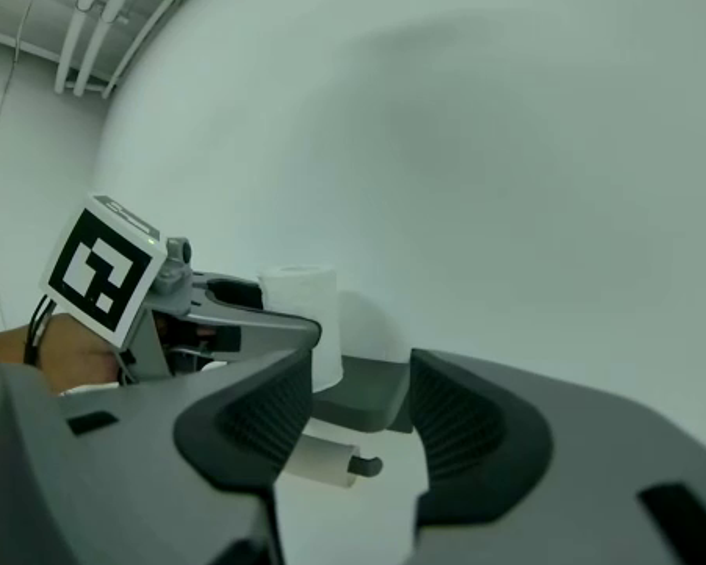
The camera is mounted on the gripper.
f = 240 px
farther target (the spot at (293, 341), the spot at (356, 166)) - the spot at (356, 166)
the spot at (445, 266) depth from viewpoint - 206 mm
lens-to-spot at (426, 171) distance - 201 mm
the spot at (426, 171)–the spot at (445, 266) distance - 92 mm
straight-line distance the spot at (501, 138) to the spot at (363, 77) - 173 mm
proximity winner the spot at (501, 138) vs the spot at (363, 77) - the spot at (501, 138)
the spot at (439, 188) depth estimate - 198 mm
